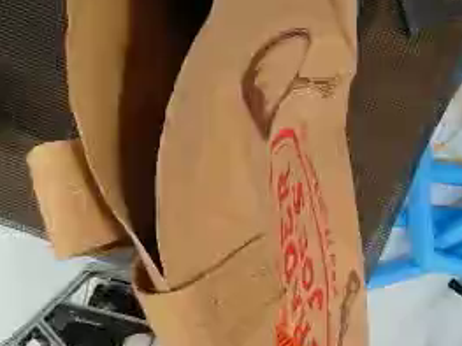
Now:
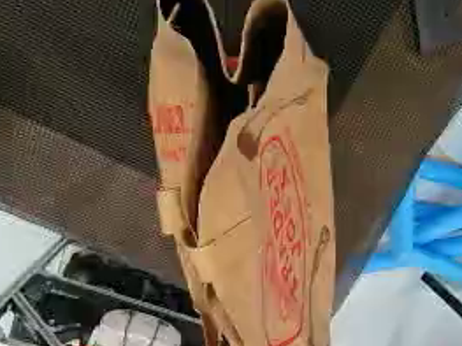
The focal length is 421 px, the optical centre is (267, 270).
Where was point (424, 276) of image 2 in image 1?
[451, 283]
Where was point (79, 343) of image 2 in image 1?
out of view
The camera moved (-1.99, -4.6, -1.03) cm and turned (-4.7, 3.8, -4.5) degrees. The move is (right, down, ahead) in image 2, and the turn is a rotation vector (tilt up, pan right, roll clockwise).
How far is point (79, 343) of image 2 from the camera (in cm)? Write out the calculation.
In image 1: out of view, so can't triangulate
Estimated depth ≈ 85.4 cm
